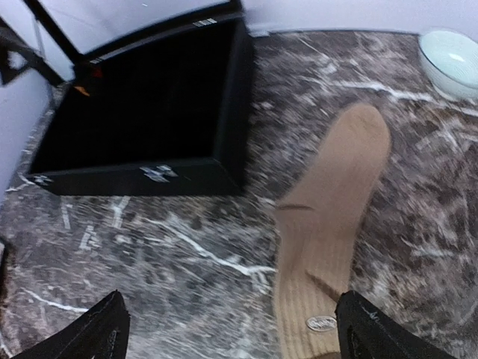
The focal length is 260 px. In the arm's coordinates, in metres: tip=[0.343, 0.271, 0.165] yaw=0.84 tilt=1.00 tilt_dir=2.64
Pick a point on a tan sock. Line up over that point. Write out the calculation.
Tan sock: at (336, 217)
Going straight down, the gripper lands at: (282, 310)
Gap right in the image: about 0.058 m
Gap up in the image: about 0.083 m
Image right, in the arm's axes = (cos(yaw), sin(yaw)) = (cos(0.84), sin(0.84)) = (0.667, 0.745)
Image up, in the arm's axes = (-sin(yaw), cos(yaw)) = (-0.745, 0.667)
Move = gap right * image right + gap up * image up = 0.058 * (0.667, 0.745) + 0.083 * (-0.745, 0.667) = (-0.023, 0.099) m
New position = tip + move = (0.343, 0.271) + (-0.023, 0.099) = (0.320, 0.370) m
Distance to move = sqrt((-0.023)^2 + 0.099^2) = 0.102 m
Lined up to begin with (within 0.02 m)? 0.102 >= 0.02, so no
